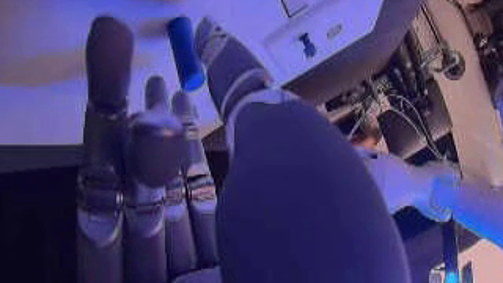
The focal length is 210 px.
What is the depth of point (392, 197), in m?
0.38
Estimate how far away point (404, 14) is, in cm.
28.0
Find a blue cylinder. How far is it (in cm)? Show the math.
Pixel: (179, 29)
Edges: (177, 18), (194, 88)
Size in pixels = √((194 - 177)² + (88 - 18)²) = 72 px
Actual size ≈ 4.1 cm
Depth = focal length × actual size / size in pixels = 210 × 4.1 / 72 = 12.0 cm
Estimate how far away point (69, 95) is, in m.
0.14
